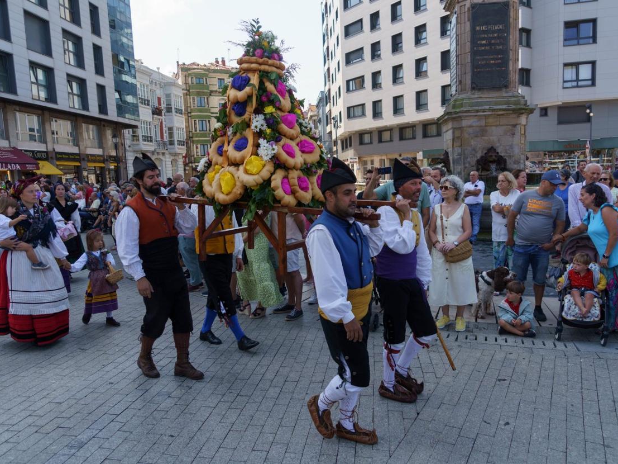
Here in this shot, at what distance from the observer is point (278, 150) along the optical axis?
4.57m

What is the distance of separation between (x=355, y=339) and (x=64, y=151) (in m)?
34.3

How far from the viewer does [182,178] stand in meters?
12.5

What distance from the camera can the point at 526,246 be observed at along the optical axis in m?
6.19

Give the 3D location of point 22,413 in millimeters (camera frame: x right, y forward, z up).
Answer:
(-2586, 4163, -1634)

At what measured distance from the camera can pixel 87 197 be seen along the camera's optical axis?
1968 centimetres

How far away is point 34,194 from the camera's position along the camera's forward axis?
5996mm

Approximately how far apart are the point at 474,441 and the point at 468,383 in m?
0.98

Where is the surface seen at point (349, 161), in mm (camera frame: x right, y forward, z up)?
(4523, 50324, 7814)

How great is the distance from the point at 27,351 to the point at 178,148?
184 ft

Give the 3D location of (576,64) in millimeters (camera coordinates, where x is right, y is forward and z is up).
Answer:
(20057, 33689, 12512)

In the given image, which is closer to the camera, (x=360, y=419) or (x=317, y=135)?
(x=360, y=419)

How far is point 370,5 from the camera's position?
139 ft

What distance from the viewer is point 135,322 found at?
6781 millimetres

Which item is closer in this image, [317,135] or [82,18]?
[317,135]

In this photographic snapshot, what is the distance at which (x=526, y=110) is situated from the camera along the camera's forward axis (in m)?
11.9

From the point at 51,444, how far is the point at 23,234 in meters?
3.12

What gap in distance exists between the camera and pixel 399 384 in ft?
13.8

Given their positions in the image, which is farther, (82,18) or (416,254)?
(82,18)

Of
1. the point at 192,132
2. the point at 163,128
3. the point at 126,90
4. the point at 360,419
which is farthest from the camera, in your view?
the point at 192,132

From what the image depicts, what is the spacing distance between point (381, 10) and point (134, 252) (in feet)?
141

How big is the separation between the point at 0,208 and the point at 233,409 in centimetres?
406

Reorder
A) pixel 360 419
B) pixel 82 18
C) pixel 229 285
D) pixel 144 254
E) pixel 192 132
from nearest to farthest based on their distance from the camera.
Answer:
pixel 360 419 → pixel 144 254 → pixel 229 285 → pixel 82 18 → pixel 192 132
